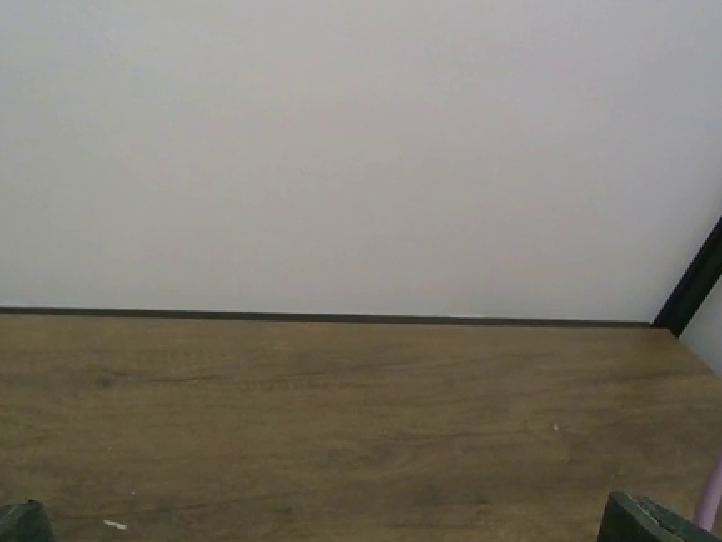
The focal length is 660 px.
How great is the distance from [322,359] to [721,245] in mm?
574

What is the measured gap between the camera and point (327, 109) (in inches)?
24.19

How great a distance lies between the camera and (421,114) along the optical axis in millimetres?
651

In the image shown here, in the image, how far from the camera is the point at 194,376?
0.576 metres

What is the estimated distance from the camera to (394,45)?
23.71 inches

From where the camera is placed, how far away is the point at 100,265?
62.3 cm

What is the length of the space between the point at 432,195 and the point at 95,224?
34.4 centimetres

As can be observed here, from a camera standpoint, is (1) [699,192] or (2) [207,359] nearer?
(2) [207,359]

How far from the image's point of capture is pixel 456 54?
62.9 cm

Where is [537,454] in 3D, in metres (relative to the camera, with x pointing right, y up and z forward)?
(0.165, -0.172, 0.614)

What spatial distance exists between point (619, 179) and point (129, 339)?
0.578 m

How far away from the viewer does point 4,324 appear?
56.4 centimetres

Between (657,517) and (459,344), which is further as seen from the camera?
(459,344)

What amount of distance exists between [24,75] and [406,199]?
1.236ft

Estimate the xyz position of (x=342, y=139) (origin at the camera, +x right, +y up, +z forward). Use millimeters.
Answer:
(-18, 126, 637)

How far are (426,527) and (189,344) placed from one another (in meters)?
0.273

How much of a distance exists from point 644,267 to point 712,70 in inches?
10.27

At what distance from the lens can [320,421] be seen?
57.2cm

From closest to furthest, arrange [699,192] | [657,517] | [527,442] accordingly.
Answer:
[657,517] → [527,442] → [699,192]

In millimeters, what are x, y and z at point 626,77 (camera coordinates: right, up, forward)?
(277, 202, 708)

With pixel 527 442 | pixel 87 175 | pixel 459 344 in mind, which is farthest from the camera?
pixel 459 344

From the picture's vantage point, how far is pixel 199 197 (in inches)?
24.39

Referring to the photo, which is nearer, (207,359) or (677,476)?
(207,359)
